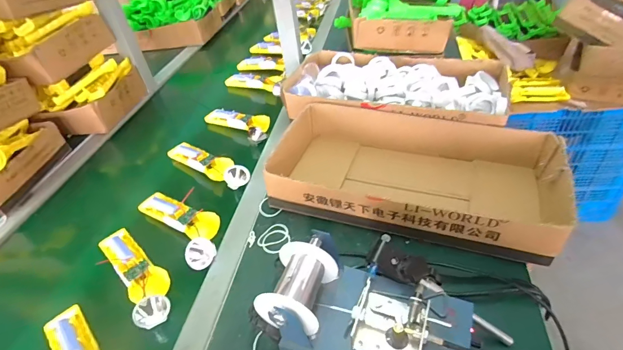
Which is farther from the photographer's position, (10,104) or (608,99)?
(608,99)

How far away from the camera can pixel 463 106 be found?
2.142ft

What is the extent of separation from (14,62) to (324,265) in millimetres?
778

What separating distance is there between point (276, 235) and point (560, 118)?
3.480 ft

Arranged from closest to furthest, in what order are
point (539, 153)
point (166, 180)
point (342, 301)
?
point (342, 301)
point (539, 153)
point (166, 180)

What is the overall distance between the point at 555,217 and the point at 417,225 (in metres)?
0.173

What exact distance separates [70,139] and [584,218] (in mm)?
1885

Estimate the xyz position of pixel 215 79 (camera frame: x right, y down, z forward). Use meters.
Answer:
(-0.375, -0.373, 1.390)

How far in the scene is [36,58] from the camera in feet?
2.355

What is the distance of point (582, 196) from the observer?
139.8 centimetres

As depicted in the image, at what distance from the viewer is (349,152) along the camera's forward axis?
68.6cm

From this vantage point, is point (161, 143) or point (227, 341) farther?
point (161, 143)

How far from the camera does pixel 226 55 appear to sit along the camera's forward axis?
1.461 metres

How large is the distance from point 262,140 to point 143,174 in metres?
0.427

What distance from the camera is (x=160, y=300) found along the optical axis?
466 millimetres

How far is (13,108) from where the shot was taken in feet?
2.311

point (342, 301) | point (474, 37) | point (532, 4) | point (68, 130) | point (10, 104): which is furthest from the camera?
point (532, 4)

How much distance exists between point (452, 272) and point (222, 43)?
1.288 meters

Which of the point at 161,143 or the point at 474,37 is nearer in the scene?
the point at 161,143

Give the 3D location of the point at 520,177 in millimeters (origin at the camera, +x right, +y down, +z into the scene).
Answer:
(346, 4, 588)

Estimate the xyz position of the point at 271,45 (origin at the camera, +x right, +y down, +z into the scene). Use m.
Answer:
(-0.127, -0.414, 1.133)

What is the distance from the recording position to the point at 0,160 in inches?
25.26

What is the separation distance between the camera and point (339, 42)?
3.517 feet
